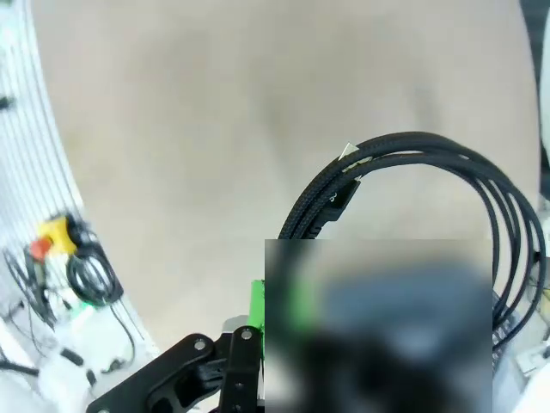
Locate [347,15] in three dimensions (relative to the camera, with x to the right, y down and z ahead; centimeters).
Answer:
(7.1, -19.4, 25.7)

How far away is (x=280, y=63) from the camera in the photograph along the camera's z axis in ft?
0.932

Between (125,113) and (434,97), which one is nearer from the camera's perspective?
(434,97)

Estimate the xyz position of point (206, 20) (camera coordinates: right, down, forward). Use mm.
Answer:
(-71, -198, 272)

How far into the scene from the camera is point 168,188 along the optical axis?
34.9 centimetres

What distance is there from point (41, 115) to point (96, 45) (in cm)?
31.4

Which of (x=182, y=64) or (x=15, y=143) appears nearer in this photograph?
(x=182, y=64)

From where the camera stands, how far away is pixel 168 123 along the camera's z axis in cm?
31.9

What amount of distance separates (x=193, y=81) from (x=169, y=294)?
0.283 meters

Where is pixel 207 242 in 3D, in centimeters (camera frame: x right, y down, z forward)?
(-8.2, 3.5, 37.1)

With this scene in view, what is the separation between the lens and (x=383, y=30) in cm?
25.9

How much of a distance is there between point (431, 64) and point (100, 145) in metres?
0.388

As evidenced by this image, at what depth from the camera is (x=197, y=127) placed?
31.8 centimetres

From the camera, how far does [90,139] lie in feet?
1.099

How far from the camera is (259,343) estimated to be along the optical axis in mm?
96

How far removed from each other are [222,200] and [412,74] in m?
0.247

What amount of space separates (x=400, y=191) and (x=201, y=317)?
0.314m

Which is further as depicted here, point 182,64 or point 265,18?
point 182,64

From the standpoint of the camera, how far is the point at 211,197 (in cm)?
34.8

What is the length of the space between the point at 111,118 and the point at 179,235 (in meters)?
0.166

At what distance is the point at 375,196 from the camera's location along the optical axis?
0.327m
